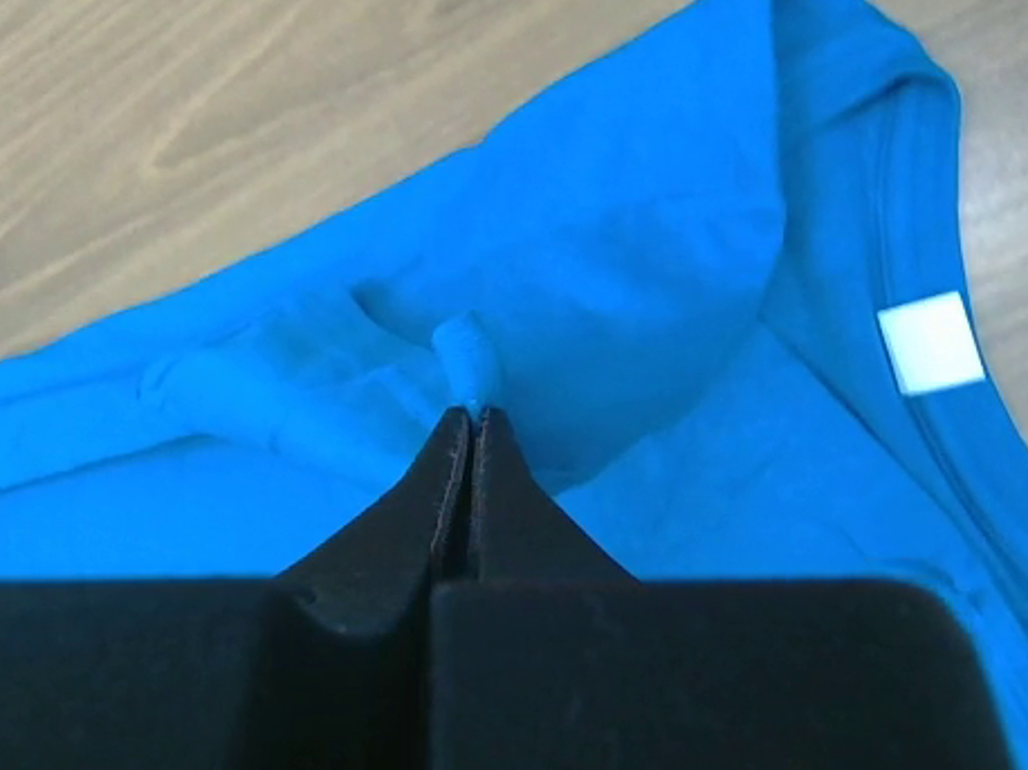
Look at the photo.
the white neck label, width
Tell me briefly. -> Best guess: 2.3 centimetres.
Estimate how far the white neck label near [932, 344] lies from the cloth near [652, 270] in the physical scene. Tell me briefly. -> 8.4 centimetres or so.
